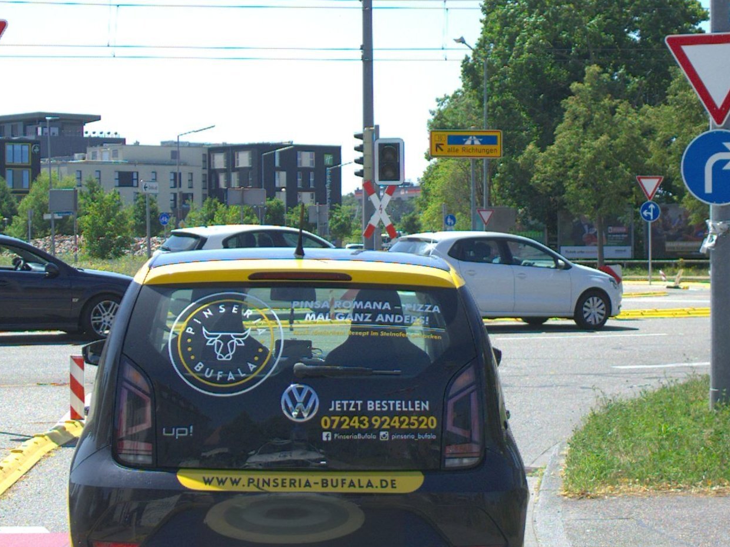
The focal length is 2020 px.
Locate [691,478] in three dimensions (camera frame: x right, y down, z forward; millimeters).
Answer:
(2011, 1258, 12532)

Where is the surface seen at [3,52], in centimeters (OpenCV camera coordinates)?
(-290, -176, 1608)

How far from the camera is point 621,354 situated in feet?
82.6

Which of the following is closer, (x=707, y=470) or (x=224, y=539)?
(x=224, y=539)

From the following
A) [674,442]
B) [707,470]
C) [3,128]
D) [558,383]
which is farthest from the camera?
[558,383]

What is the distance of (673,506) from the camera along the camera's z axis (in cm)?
1168

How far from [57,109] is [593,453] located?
5.45 m

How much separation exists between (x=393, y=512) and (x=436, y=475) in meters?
0.19

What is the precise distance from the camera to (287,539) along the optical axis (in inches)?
252

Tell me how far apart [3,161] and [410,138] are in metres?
27.5

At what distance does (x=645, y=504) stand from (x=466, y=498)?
5.47m

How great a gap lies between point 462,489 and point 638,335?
74.0ft

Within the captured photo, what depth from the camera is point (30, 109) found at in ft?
52.8

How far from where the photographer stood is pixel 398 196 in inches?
1706

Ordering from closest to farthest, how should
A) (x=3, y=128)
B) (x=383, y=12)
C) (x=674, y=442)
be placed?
(x=674, y=442) → (x=3, y=128) → (x=383, y=12)

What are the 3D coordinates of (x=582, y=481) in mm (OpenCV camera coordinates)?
(1336, 1269, 12466)

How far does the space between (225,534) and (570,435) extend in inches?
388

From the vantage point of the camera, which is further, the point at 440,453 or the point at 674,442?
the point at 674,442

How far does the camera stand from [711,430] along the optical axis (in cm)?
1460

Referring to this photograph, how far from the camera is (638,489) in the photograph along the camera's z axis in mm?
12370

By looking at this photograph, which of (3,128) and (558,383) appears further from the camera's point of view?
(558,383)

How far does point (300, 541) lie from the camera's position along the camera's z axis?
6.46m

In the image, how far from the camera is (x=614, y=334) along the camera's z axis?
1132 inches
